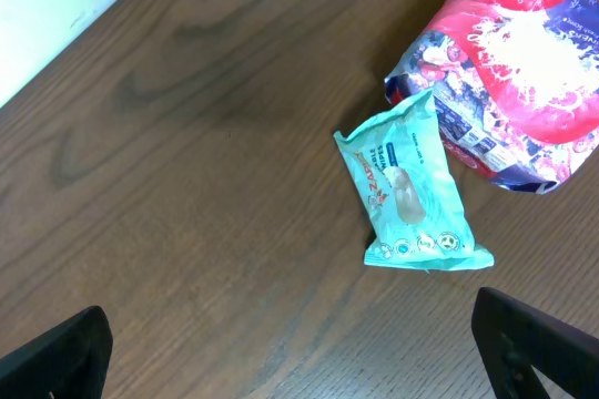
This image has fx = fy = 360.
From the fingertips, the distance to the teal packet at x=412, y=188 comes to 178 millimeters.
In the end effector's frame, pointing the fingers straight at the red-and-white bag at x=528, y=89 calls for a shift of 155 millimeters to the right and 40 millimeters up.
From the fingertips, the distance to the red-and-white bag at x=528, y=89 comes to 227 millimeters.
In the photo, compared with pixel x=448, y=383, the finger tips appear higher.
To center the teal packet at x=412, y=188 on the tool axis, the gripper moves 88 millimeters to the right and 24 millimeters down.
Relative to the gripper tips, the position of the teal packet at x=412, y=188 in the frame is higher.
